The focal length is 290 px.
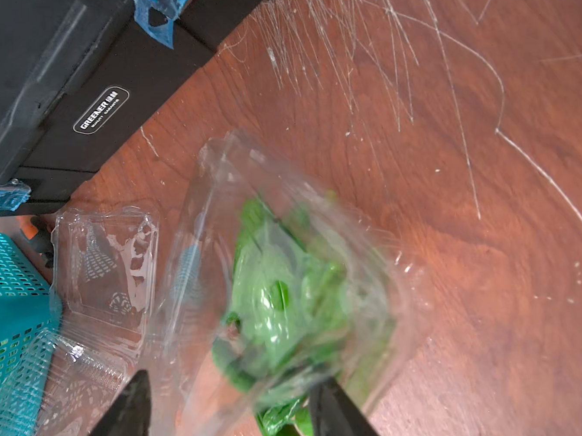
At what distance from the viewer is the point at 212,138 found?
24.1 cm

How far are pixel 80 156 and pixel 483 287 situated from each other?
1.064 feet

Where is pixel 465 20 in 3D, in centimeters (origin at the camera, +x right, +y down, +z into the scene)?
(9.3, -10.0, 18.2)

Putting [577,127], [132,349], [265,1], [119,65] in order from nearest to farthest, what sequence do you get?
[577,127]
[119,65]
[265,1]
[132,349]

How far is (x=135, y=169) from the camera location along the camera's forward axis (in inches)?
10.82

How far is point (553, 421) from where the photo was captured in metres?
0.168

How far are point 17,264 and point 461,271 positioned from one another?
1.504 ft

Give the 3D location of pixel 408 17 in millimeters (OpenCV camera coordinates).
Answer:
(67, -111, 191)

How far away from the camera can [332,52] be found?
207 millimetres

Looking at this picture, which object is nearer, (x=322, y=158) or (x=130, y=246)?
(x=322, y=158)

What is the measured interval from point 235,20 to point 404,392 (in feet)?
0.865

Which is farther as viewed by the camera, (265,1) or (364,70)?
(265,1)

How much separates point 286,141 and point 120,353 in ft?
0.888

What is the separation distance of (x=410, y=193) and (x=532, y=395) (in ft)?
0.367

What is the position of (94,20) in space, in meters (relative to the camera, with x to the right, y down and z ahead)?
(-0.111, -0.104, 0.149)

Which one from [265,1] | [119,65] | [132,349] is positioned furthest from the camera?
[132,349]

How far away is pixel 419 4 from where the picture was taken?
0.190 m

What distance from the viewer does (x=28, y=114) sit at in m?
0.177

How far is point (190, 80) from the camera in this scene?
0.249 meters

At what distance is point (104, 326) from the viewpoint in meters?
0.296

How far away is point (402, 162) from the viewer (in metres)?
0.192

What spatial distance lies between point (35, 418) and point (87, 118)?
0.411 metres

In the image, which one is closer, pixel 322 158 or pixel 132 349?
pixel 322 158
